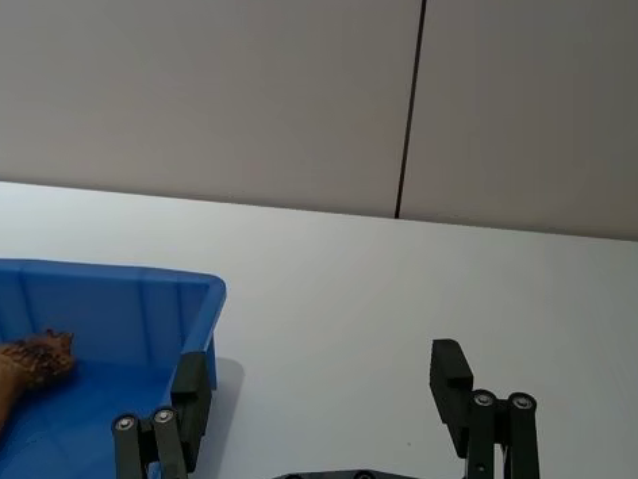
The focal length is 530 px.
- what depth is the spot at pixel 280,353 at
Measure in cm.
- 37.2 centimetres
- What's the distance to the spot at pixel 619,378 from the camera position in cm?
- 36.6 centimetres
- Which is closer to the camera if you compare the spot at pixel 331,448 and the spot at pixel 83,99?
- the spot at pixel 331,448
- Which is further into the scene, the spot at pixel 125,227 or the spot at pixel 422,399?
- the spot at pixel 125,227
